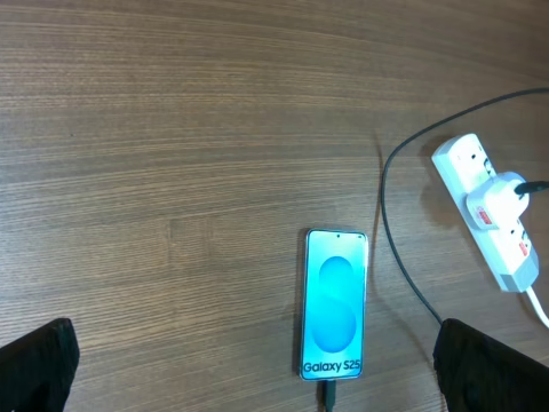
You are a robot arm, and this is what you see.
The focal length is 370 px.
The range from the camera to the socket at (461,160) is 0.422 m.
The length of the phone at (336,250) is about 0.143 m.
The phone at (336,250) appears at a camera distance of 0.371 m.
